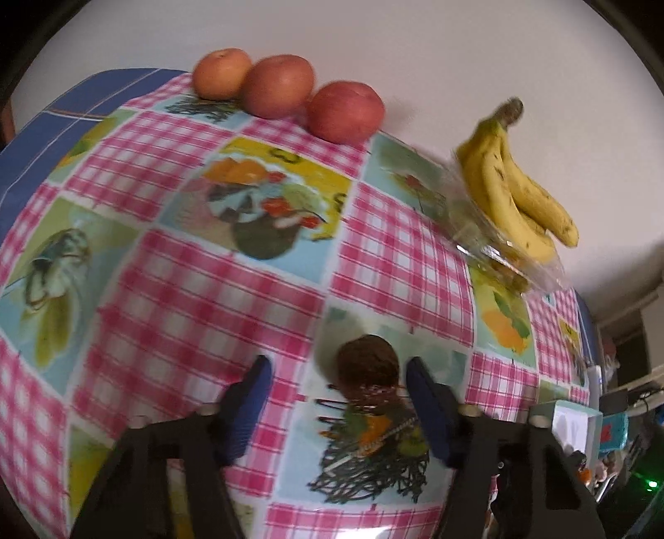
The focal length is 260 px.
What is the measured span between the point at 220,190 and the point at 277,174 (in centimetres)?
4.6

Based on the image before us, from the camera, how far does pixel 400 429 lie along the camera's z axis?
0.137 m

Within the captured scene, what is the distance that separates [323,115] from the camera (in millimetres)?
198

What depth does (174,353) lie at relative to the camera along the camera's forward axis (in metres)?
0.110

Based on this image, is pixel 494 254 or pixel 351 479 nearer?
pixel 351 479

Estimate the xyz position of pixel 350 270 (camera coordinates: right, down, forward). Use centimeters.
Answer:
(1.0, -1.3, 16.5)

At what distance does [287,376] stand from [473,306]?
16.3 cm

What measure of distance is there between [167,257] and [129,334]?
50 millimetres

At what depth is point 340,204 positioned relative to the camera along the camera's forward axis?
189 mm

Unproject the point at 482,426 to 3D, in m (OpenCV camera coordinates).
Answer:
(0.050, 0.047, 0.068)

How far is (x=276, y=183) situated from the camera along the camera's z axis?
0.174 meters

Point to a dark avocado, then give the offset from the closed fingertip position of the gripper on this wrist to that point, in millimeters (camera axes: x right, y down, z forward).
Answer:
(367, 365), offset (15, 0, -15)

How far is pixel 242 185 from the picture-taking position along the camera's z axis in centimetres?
16.2

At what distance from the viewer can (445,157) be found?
29.7 cm

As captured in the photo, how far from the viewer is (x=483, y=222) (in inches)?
7.02

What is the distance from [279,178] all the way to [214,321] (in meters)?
0.117

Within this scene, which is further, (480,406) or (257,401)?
(480,406)

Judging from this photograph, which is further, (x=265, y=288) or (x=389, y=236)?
(x=389, y=236)
